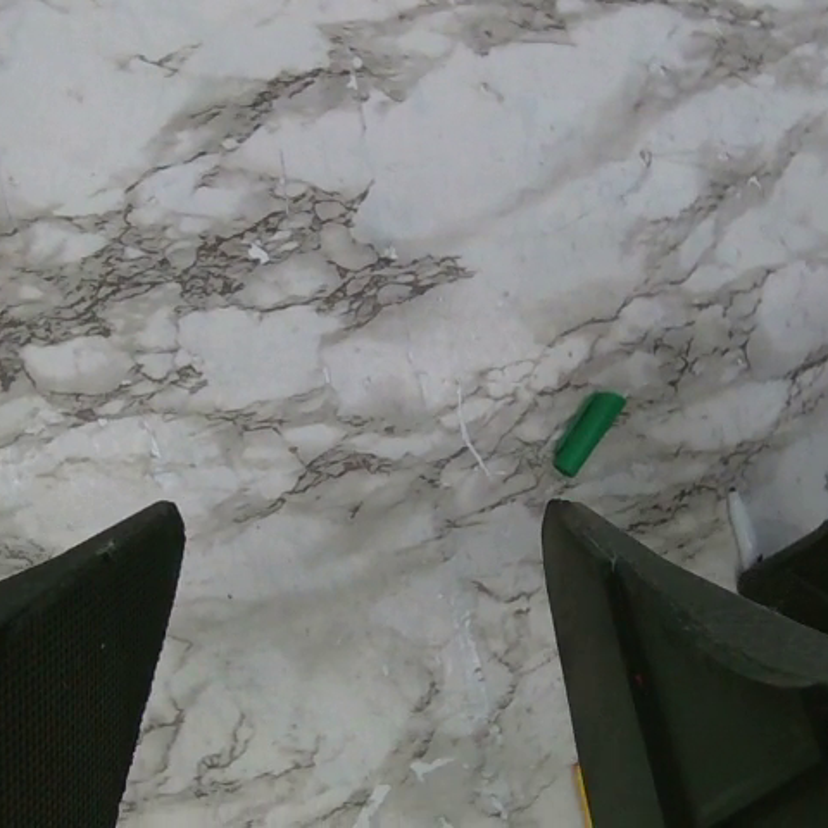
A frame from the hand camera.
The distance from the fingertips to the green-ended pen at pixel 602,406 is 20.2 centimetres.
